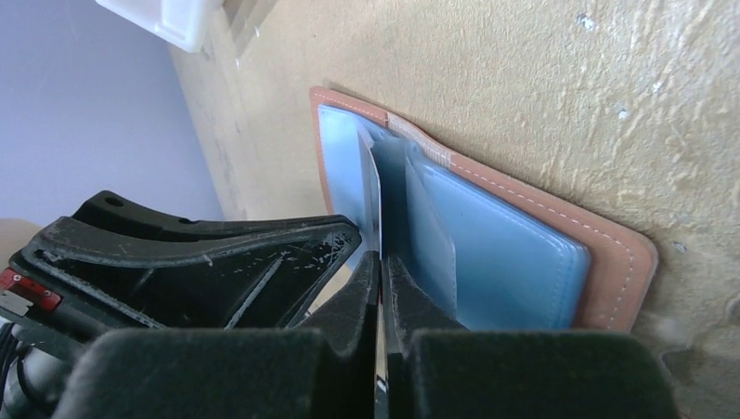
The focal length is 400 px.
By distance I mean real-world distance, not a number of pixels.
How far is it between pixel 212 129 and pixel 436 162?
1.529 ft

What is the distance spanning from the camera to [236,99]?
363 millimetres

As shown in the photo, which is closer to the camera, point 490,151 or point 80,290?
point 490,151

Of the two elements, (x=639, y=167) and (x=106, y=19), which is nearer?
(x=639, y=167)

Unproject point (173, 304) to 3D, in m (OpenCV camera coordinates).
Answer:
(-0.080, 0.039, 0.166)

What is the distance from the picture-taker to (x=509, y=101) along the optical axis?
10.4 cm

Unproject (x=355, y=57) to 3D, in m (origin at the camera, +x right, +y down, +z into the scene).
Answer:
(-0.006, -0.061, 0.164)

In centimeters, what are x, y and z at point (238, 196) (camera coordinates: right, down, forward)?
(-16.7, -1.6, 51.8)

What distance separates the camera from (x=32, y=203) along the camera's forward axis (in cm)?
63.3

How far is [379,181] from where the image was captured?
0.16 meters

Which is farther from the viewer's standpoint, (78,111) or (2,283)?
(78,111)

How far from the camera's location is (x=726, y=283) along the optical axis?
7.2cm

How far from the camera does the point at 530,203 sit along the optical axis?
4.08 inches

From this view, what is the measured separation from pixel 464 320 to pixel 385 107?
0.277 feet

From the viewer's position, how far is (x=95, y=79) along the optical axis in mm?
651

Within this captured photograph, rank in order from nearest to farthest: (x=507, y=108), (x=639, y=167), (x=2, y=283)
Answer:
(x=639, y=167), (x=507, y=108), (x=2, y=283)

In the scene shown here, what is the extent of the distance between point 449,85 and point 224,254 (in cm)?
11.1

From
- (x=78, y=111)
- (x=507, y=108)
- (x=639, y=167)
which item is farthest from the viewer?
(x=78, y=111)

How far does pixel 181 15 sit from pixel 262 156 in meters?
0.12

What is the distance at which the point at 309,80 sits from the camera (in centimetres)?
21.0

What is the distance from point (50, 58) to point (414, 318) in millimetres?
771

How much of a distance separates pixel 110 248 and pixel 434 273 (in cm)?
12.4

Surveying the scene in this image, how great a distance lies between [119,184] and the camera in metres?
0.69
